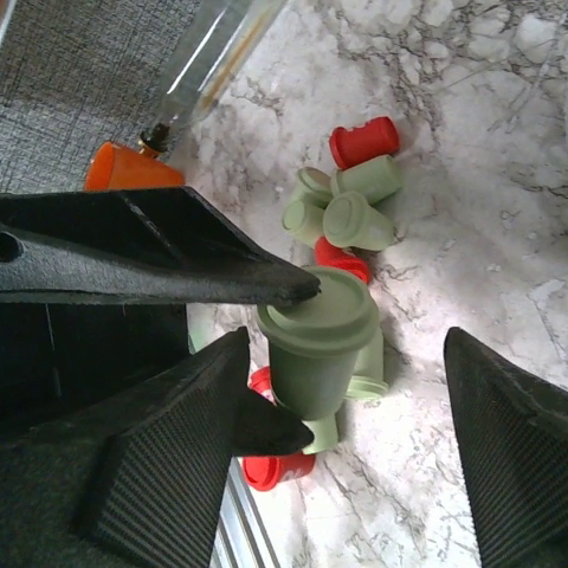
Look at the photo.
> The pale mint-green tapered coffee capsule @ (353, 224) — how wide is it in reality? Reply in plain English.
About 1.8 inches across.
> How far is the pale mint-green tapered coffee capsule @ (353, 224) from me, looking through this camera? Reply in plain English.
Somewhere near 11.2 inches.
